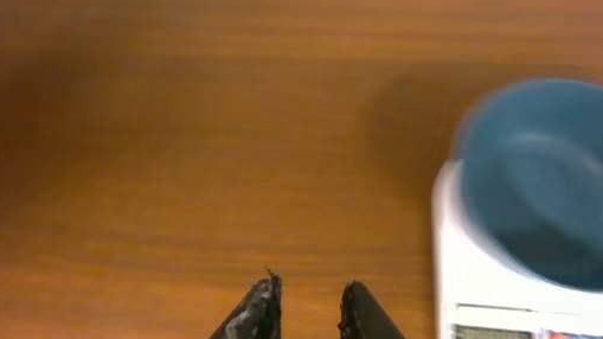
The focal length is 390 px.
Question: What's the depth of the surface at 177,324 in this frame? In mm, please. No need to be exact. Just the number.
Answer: 359

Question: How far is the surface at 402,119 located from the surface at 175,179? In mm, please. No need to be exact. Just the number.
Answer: 255

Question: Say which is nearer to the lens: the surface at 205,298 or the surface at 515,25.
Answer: surface at 205,298

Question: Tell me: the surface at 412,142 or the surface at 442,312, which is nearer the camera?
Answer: surface at 442,312

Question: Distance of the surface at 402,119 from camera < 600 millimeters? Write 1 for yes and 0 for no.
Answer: 1

